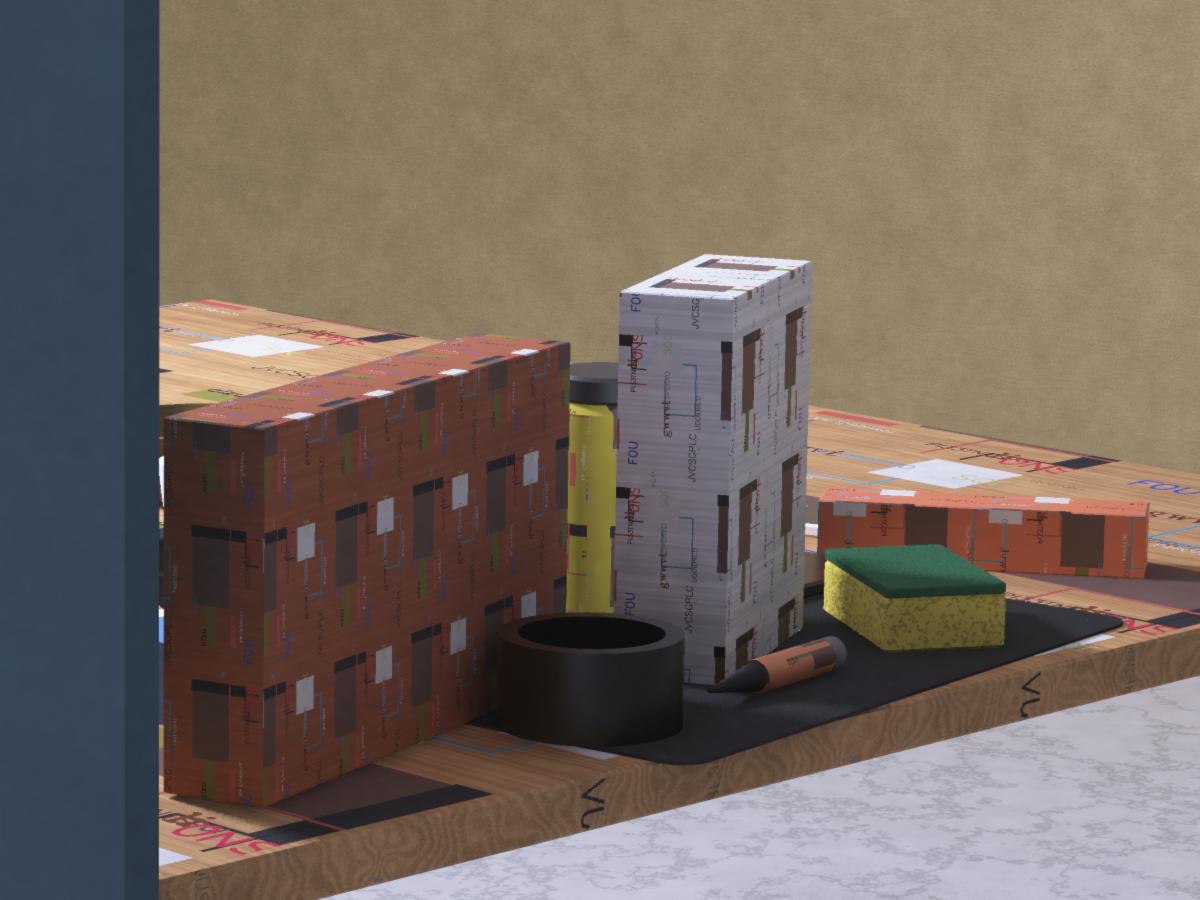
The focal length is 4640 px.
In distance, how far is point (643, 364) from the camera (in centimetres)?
244.7

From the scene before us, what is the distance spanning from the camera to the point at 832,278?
21.067 feet

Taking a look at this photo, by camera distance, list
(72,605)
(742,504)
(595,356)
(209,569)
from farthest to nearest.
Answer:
(595,356)
(742,504)
(209,569)
(72,605)

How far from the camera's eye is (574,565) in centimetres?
254.5

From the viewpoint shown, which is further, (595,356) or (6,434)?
(595,356)

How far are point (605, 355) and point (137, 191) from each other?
4648mm

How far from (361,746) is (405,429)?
0.157 meters

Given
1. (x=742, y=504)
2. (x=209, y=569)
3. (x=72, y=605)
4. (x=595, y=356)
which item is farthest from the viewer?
(x=595, y=356)

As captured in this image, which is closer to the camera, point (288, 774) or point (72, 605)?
point (72, 605)

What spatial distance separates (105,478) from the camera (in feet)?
6.666

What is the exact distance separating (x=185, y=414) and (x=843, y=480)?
92.5 cm

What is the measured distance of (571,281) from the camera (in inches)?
262.32

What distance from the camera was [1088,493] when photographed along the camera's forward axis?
9.929 ft

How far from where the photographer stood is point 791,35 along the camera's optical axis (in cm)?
640.2

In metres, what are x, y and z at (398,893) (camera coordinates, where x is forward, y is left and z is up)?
(4.673, 0.203, -0.446)

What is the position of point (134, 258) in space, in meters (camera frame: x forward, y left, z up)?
(2.010, 0.201, 0.083)

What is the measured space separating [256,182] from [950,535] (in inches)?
167.71

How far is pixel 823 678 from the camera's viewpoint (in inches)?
97.99

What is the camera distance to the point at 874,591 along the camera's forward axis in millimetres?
2566

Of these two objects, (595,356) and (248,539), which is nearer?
(248,539)

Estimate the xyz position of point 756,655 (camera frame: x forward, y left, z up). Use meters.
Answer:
(2.519, -0.085, -0.111)

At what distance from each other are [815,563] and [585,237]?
3916mm

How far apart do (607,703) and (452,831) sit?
0.146 m
